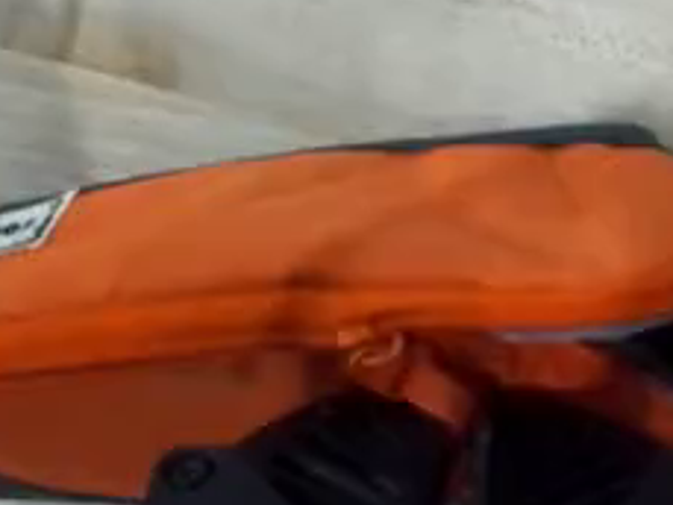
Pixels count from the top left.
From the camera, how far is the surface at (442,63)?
26.9 cm
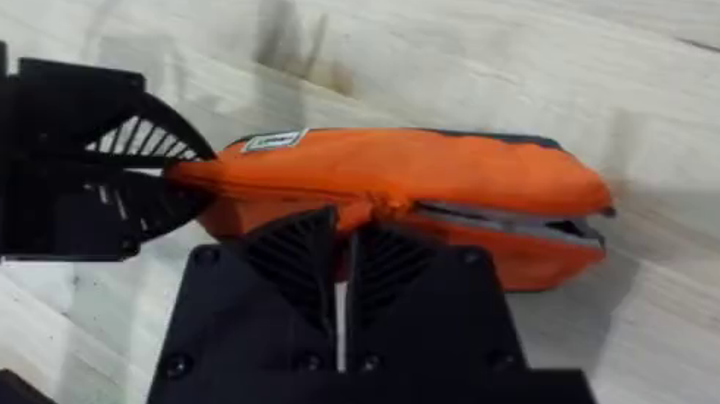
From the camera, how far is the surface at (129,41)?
39.1 cm
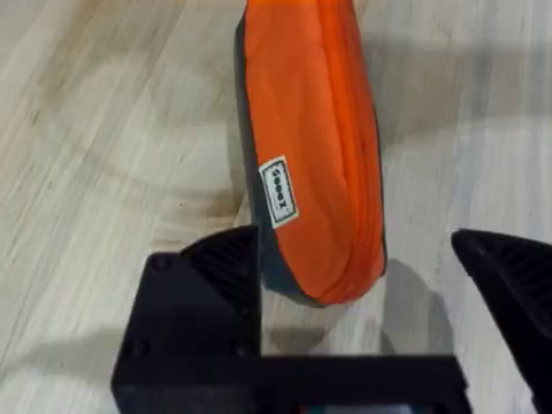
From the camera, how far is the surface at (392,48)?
34.3 cm
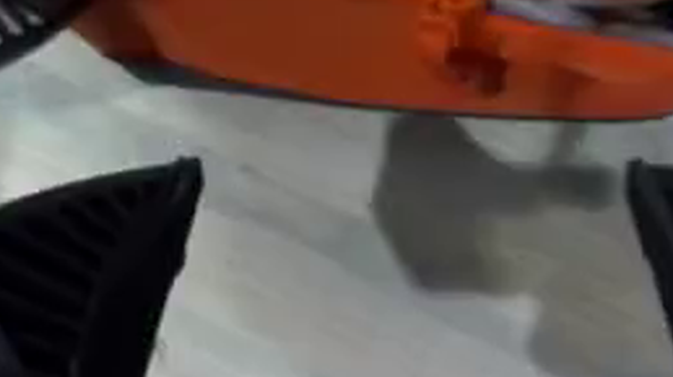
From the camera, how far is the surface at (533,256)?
32.7 cm
